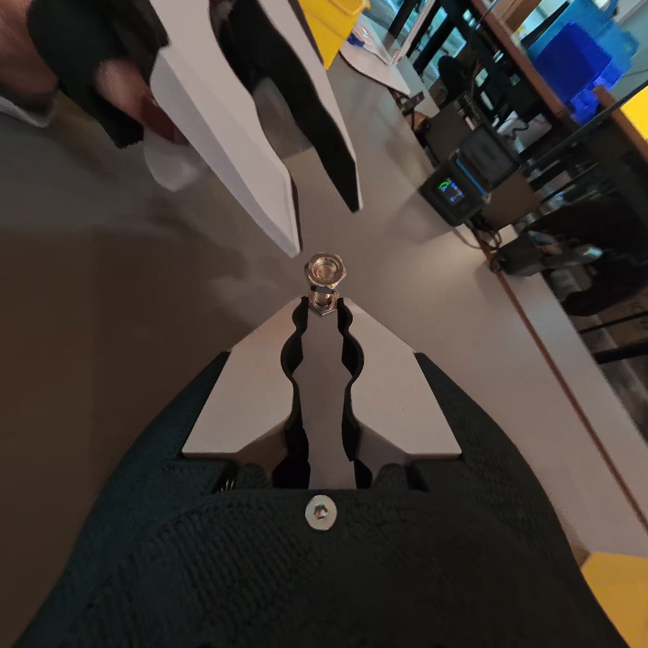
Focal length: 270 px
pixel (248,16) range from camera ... 4.3 in.
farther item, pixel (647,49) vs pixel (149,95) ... Pixel (647,49).
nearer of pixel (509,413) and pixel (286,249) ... Pixel (286,249).
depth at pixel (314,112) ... 4.9 in.
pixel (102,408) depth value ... 4.7 in.
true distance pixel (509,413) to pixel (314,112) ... 12.1 in.
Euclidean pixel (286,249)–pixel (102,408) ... 4.2 in.
